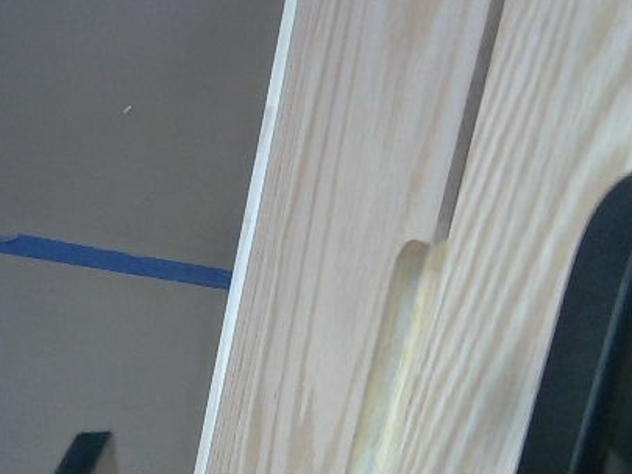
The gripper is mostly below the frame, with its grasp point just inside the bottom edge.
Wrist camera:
Prompt: Along the approach direction, how far is the handle near (378, 443) past the fingertips?
Response: That'd be 6.7 centimeters.

Prompt: Is the handle near (378, 443) on the gripper's right or left side?
Response: Right!

